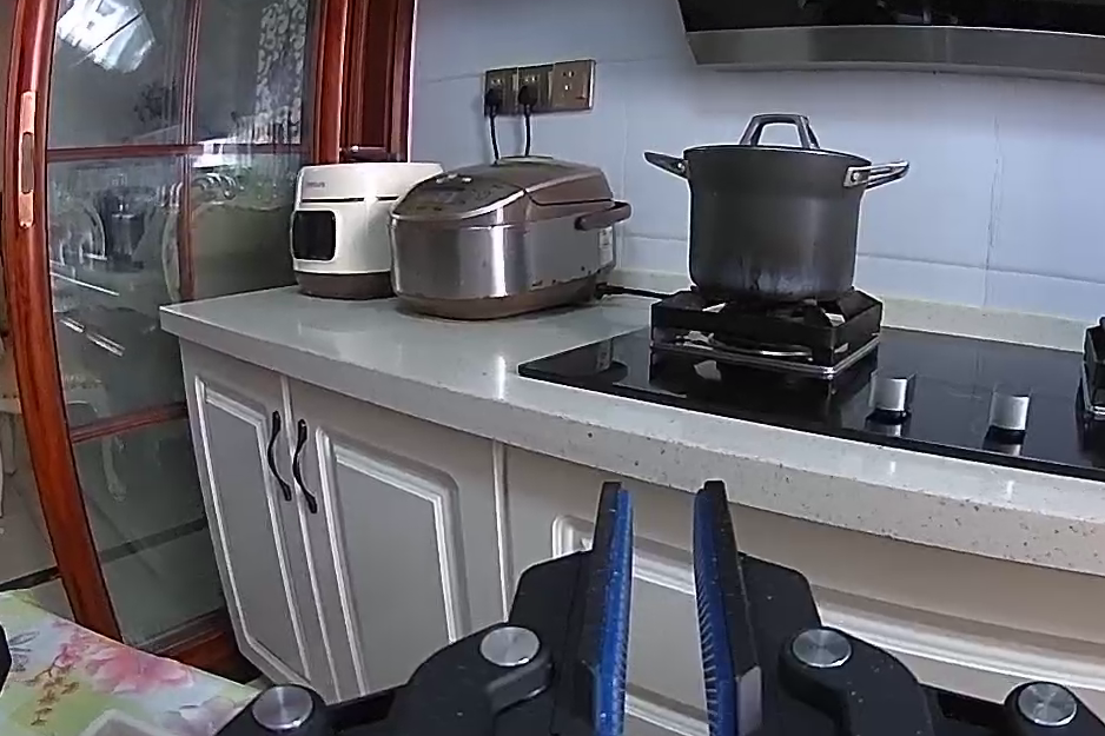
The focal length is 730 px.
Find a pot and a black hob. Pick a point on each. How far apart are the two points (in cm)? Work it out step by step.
Pot: at (771, 212), depth ≈ 72.0 cm
Black hob: at (954, 372), depth ≈ 72.2 cm
Difference in the image plane ≈ 25.8 cm
Depth difference = 72.2 - 72.0 = 0.2 cm
Distance = sqrt(difference in the image plane^2 + depth difference^2) = sqrt(25.8^2 + 0.2^2) = 25.8 cm
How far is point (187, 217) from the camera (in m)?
1.191
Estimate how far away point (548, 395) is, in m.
0.638
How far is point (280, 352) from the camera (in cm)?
81.5
